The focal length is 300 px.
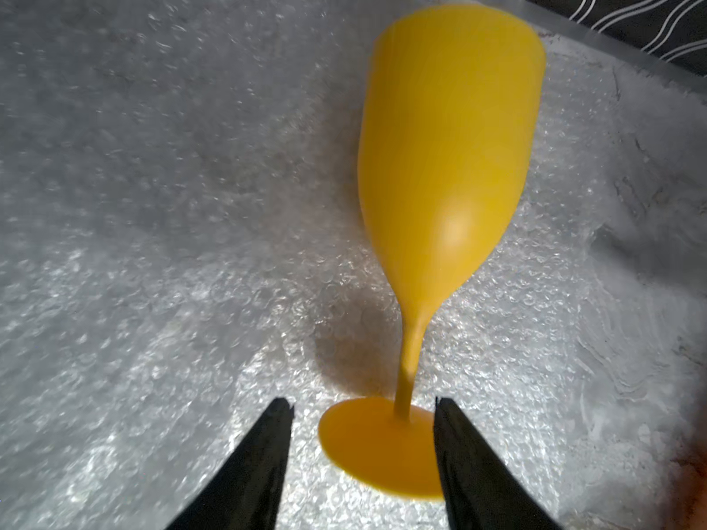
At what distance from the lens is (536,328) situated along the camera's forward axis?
0.652 ft

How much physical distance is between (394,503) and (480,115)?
19.8 cm

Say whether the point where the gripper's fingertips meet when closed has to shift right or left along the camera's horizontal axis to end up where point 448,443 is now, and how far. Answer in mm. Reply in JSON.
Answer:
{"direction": "right", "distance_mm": 22}

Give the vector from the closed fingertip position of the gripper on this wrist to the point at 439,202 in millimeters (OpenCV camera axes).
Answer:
(28, -69, 12)

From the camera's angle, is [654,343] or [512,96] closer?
[512,96]

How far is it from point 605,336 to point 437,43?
225 millimetres

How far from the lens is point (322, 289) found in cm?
17.1

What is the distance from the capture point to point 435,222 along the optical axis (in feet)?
0.363

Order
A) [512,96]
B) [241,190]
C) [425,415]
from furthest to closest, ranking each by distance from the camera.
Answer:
[241,190] → [425,415] → [512,96]

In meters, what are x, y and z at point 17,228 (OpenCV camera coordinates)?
(-0.156, -0.016, 0.144)

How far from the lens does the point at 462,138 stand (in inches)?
4.08

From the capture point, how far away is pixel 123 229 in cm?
15.2

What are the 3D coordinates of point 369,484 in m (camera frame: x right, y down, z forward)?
(0.006, 0.071, 0.106)

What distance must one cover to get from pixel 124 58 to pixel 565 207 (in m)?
0.280

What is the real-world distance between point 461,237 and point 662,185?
241mm

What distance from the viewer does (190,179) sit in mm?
158

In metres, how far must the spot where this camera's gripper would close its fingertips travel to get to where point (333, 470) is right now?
0.098

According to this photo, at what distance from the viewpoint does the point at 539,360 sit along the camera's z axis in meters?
0.199

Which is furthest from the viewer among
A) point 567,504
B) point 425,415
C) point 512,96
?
point 567,504

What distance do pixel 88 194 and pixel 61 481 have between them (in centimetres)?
12.7

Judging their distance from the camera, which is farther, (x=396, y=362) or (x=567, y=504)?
(x=567, y=504)

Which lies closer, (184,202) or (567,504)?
(184,202)

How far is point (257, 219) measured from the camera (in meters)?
0.164

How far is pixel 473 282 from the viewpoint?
190 mm

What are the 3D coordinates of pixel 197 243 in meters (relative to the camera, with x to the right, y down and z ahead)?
(-0.081, -0.011, 0.159)

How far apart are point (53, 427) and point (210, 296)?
8.7 centimetres

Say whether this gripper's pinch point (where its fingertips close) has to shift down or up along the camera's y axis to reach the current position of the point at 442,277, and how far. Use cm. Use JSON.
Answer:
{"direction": "up", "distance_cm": 4.3}
